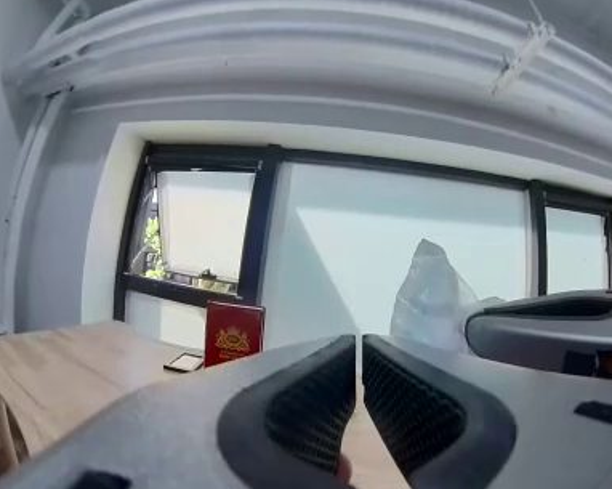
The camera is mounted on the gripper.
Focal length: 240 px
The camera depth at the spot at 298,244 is 4.4 ft.
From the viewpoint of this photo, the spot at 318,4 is 1.9 ft away.
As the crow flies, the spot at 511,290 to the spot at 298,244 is 4.3 ft.
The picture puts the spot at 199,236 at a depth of 5.3 ft.
